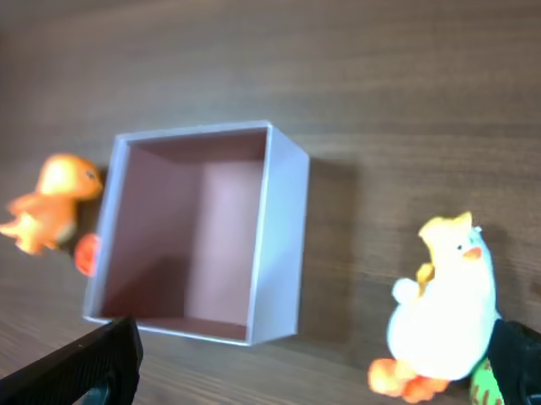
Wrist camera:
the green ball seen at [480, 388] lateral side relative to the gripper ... right
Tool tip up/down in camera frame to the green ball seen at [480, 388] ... down
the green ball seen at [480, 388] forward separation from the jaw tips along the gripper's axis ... 11.8 cm
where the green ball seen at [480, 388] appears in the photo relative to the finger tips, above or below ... below
